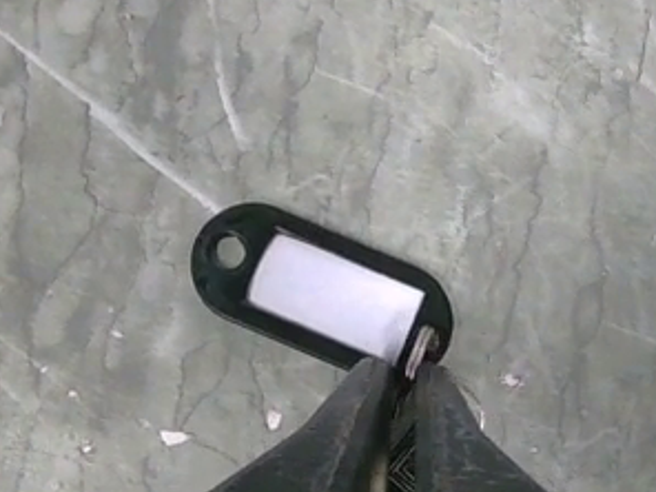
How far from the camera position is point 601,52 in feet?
0.544

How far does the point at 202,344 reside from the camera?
159 mm

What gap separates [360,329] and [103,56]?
6.9 cm

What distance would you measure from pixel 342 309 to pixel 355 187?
0.075 feet

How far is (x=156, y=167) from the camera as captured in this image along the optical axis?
0.536ft

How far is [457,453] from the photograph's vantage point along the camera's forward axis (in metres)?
0.100

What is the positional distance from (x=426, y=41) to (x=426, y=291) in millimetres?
48

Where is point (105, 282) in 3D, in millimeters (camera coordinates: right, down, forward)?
(-39, 7, 161)

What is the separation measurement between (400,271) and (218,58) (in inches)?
2.05

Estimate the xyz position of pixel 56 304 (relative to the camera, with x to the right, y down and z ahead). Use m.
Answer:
(-0.047, 0.011, 0.160)

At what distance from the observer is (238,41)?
0.547 feet

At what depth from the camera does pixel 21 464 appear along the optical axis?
0.512 ft

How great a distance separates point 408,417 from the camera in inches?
6.10

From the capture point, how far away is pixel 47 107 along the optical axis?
0.165 metres

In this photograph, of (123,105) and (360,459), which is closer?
(360,459)

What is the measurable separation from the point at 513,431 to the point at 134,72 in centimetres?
9.6

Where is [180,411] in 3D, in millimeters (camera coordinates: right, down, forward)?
(-26, 29, 157)

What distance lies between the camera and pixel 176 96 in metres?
0.165

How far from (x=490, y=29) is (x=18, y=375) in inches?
4.22
